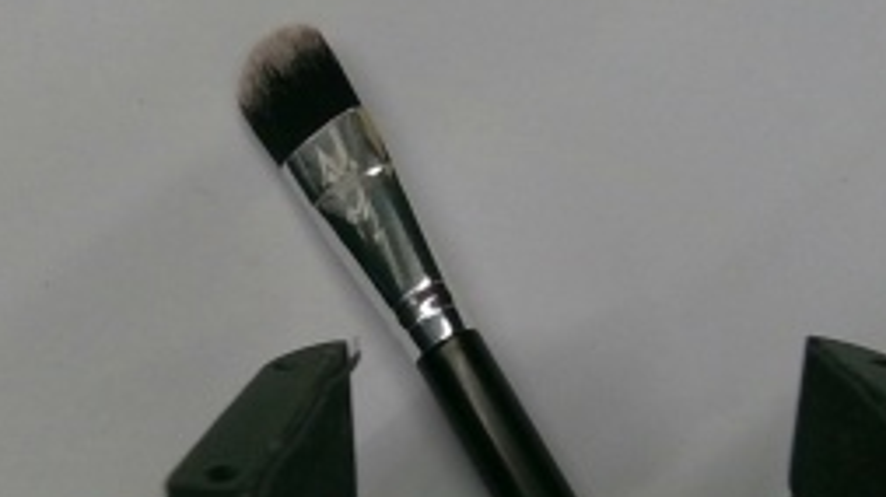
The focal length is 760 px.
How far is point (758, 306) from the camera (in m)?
0.134
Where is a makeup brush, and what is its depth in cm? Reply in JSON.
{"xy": [313, 131], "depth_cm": 13.9}
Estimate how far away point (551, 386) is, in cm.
13.2
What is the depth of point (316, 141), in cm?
13.9
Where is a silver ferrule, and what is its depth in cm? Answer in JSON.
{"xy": [341, 166], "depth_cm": 13.7}
